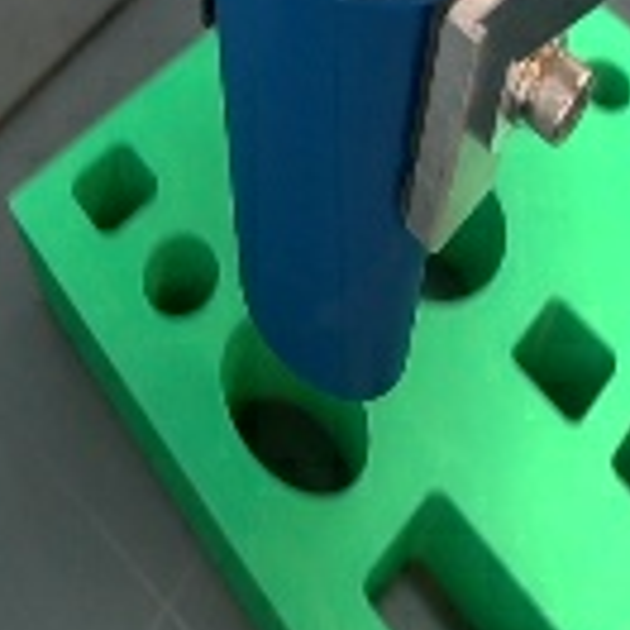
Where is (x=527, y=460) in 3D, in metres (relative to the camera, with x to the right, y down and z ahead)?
(0.066, 0.034, 0.239)

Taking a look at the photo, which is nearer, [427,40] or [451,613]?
[427,40]

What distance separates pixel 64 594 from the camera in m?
0.265

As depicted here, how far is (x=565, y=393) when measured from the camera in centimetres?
28.4

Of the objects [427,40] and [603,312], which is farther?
[603,312]

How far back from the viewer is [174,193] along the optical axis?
0.273 metres

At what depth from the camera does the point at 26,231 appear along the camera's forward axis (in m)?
0.265

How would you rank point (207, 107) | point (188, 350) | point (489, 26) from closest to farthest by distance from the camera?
point (489, 26) < point (188, 350) < point (207, 107)

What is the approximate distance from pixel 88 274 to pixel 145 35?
0.149 metres

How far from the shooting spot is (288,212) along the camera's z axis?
150mm

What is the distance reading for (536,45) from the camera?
10.9 cm

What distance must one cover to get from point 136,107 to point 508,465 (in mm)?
170

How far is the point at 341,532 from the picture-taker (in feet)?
0.746

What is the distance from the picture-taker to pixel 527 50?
109mm

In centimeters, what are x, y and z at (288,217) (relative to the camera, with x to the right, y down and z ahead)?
(-0.5, -1.5, 15.1)

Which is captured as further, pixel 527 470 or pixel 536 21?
pixel 527 470

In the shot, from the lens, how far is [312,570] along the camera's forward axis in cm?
22.3

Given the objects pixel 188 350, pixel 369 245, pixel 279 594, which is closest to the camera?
pixel 369 245

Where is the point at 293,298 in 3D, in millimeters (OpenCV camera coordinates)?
(-5, -3, 168)

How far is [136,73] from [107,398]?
132mm

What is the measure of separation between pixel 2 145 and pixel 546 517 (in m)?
0.264

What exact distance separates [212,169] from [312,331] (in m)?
0.120

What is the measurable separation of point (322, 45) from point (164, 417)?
142mm
